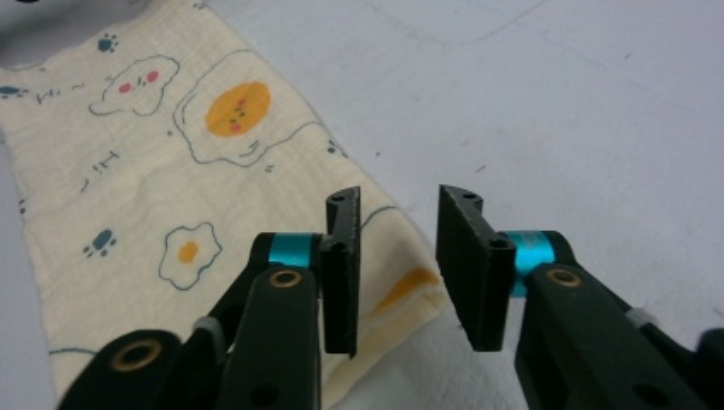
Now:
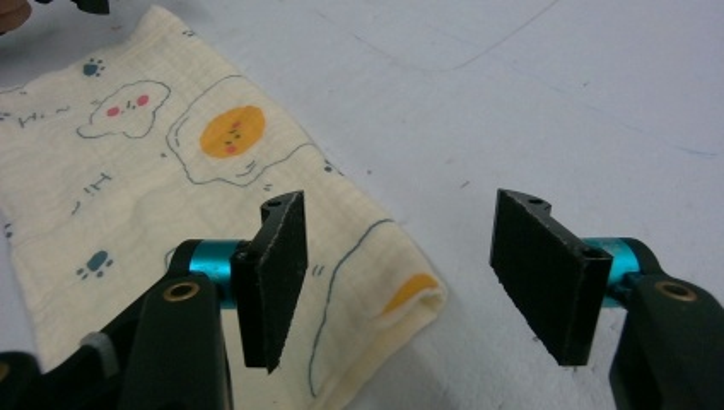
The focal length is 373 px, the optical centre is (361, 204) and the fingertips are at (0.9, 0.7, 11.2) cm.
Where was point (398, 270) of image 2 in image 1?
[396, 263]
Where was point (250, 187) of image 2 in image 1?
[252, 167]
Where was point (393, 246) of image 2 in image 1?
[393, 237]
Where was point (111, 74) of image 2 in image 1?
[125, 49]
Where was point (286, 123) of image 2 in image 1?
[291, 101]
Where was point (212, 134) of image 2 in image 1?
[218, 111]
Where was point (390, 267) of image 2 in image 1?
[387, 259]
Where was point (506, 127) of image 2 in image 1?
[531, 105]
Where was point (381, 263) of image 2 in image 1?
[379, 255]
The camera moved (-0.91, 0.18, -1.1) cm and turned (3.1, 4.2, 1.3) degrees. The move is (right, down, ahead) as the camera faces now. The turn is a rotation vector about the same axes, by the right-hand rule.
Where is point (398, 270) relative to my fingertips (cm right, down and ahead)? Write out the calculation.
In image 1: (396, 263)
Lens distortion: small
Corrected for the turn = (396, 263) rotated by (-3.1, -4.2, -1.3) degrees = (370, 283)
Disparity in x = 370 - 398 = -28 px
Pixels from centre = 370 - 361 = 9 px
Depth = (focal length * move right - pixels from centre * move ahead) / disparity = (373 * (-0.91) - 9 * (-1.1)) / (-28) = (-339.43 - (-9.9)) / (-28) = -329.53 / (-28) = 11.8 cm
Right of the camera = (x - centre x) * depth / focal length = (398 - 361) * 11.8 / 373 = 1.2 cm
Down from the camera = (y - centre y) * depth / focal length = (270 - 204) * 11.8 / 373 = 2.1 cm
From the fingertips = (right, down, depth) - fingertips = (1.2, 2.1, 11.8) - (0.9, 0.7, 11.2) = (0.3, 1.4, 0.6) cm
Between the fingers? maybe
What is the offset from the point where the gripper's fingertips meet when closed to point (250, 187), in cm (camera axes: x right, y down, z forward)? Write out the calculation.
In image 1: (252, 167)
Lens distortion: small
Corrected for the turn = (252, 167) rotated by (-3.1, -4.2, -1.3) degrees = (221, 189)
Disparity in x = 221 - 250 = -29 px
Pixels from centre = 221 - 361 = -140 px
Depth = (focal length * move right - pixels from centre * move ahead) / disparity = (373 * (-0.91) - (-140) * (-1.1)) / (-29) = (-339.43 - 154) / (-29) = -493.43 / (-29) = 17.0 cm
Right of the camera = (x - centre x) * depth / focal length = (250 - 361) * 17.0 / 373 = -5.1 cm
Down from the camera = (y - centre y) * depth / focal length = (187 - 204) * 17.0 / 373 = -0.8 cm
From the fingertips = (right, down, depth) - fingertips = (-5.1, -0.8, 17.0) - (0.9, 0.7, 11.2) = (-6.0, -1.5, 5.8) cm
Between the fingers? no
